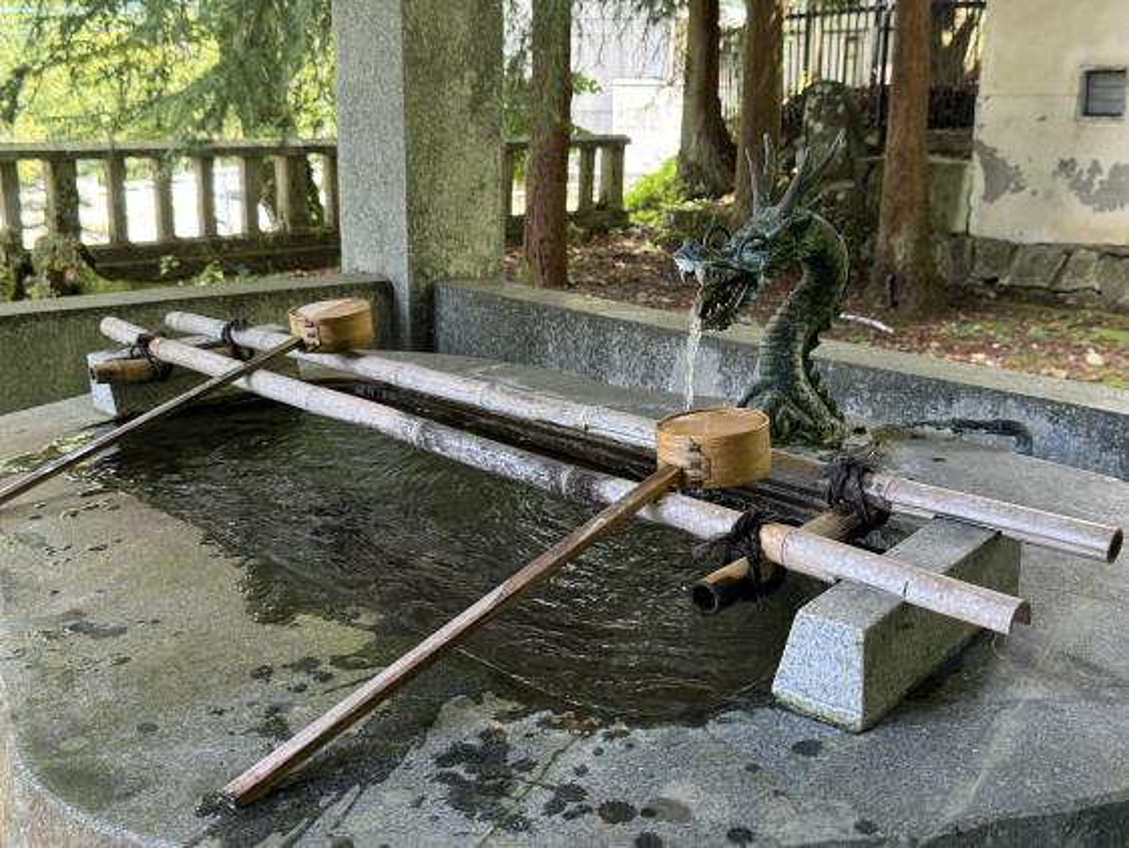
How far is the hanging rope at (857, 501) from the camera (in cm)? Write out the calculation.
Edge pixels: (857, 458), (857, 532)
Physical size ≈ 15.0 cm
Size in the image = 532 - 458 = 74 px
Focal length ≈ 1140 px
Distance from the camera = focal length · physical size / size in the image = 1140 · 15.0 / 74 = 231.1 cm
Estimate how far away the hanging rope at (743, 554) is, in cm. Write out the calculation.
Edge pixels: (691, 598), (785, 570)
Physical size ≈ 19.1 cm
Size in the image = √((785 - 691)² + (598 - 570)²) = 98 px
Distance from the camera = focal length · physical size / size in the image = 1140 · 19.1 / 98 = 222.2 cm
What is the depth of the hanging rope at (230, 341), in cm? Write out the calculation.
Edge pixels: (238, 319), (238, 359)
Physical size ≈ 14.0 cm
Size in the image = 359 - 319 = 40 px
Distance from the camera = focal length · physical size / size in the image = 1140 · 14.0 / 40 = 399.0 cm
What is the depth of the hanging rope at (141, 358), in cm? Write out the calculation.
Edge pixels: (147, 332), (147, 383)
Physical size ≈ 18.1 cm
Size in the image = 383 - 332 = 51 px
Distance from the camera = focal length · physical size / size in the image = 1140 · 18.1 / 51 = 404.6 cm
